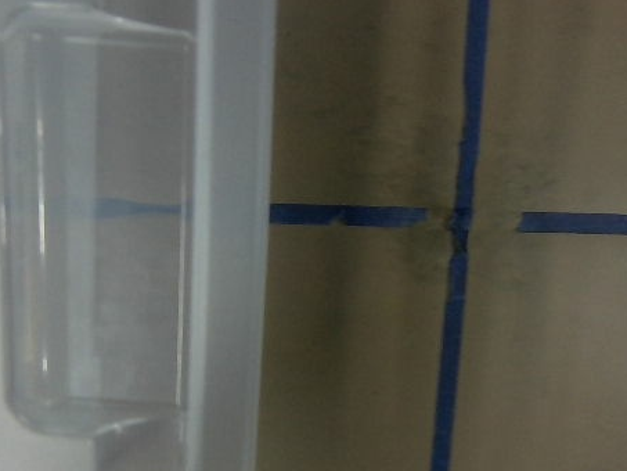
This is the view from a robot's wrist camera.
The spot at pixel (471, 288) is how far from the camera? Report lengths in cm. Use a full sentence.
The z-distance from the camera to the spot at pixel (471, 288) is 31.9 cm.
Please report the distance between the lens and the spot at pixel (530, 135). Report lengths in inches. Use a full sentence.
Measured from the camera, the spot at pixel (530, 135) is 12.0 in away.
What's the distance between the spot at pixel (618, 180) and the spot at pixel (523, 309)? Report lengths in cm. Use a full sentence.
The actual distance between the spot at pixel (618, 180) and the spot at pixel (523, 309) is close to 7.8 cm.
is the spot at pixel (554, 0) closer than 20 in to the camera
yes
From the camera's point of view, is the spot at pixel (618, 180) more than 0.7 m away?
no
